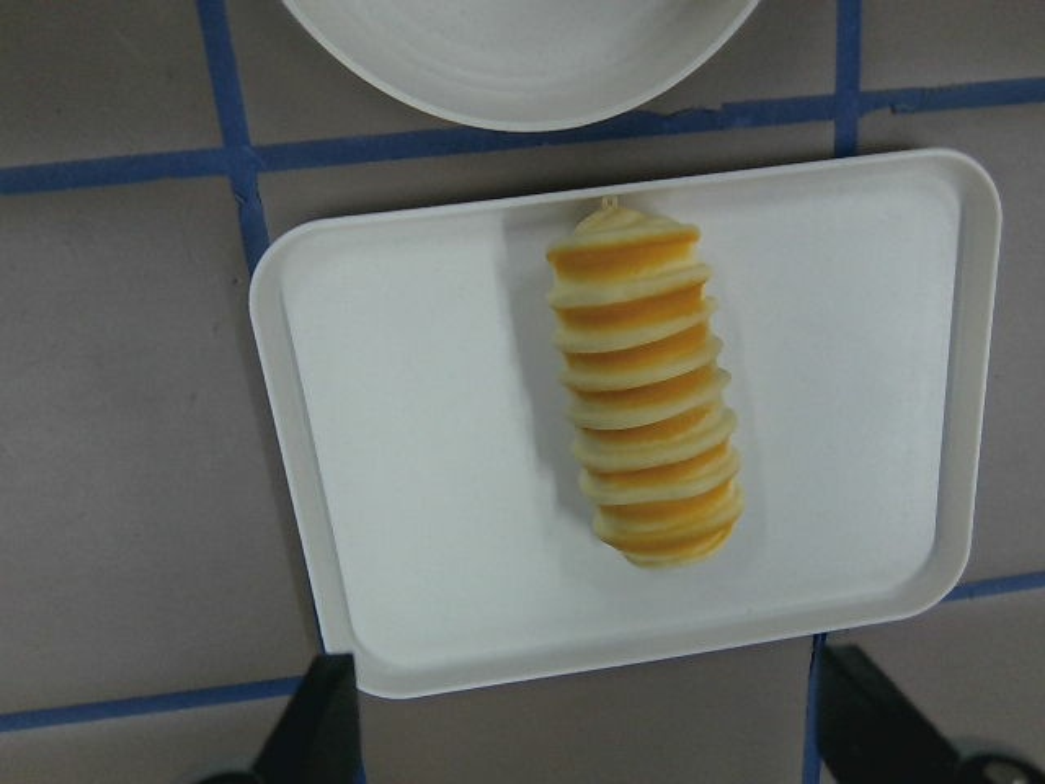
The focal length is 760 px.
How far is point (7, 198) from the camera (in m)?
0.283
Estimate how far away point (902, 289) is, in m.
0.329
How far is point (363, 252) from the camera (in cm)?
30.1
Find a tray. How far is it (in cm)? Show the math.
Position in the image: (459, 567)
Endpoints: (286, 467), (983, 384)
Apparent size = √((983 − 286)² + (467 − 384)²) = 702 px
True size ≈ 31.0 cm
Depth = focal length × true size ÷ apparent size = 760 × 31.0 ÷ 702 = 33.6 cm
